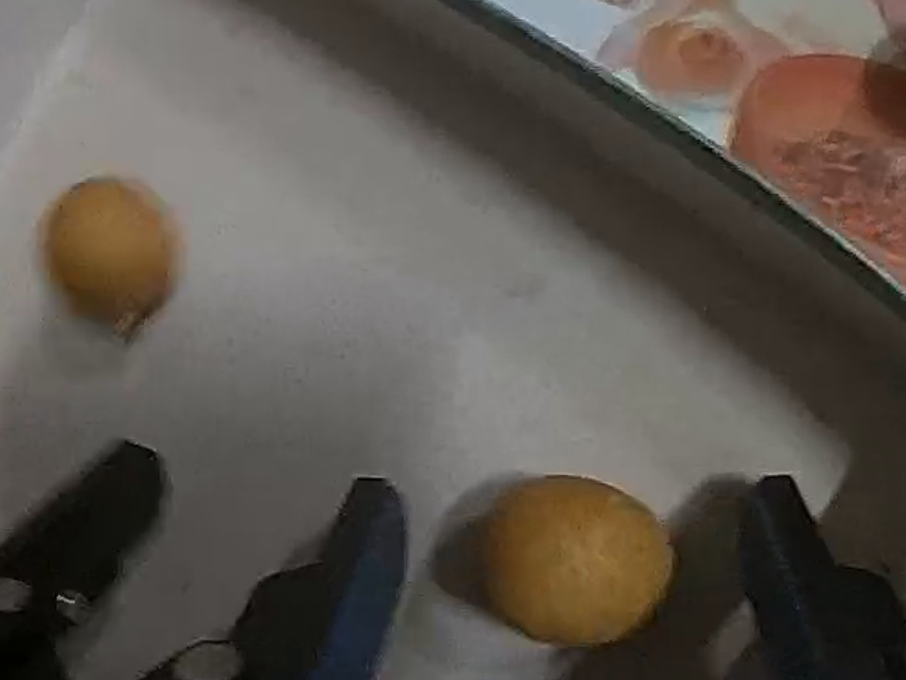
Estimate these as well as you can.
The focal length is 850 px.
The width across the yellow fruit seen at 578,562 works out to 2.7 centimeters.
Looking at the tan round fruit seen at 108,237 and the yellow fruit seen at 578,562, what sits nearer the lens is the yellow fruit.
The tray seen at 463,269 and the tan round fruit seen at 108,237 are 6.5 centimeters apart.
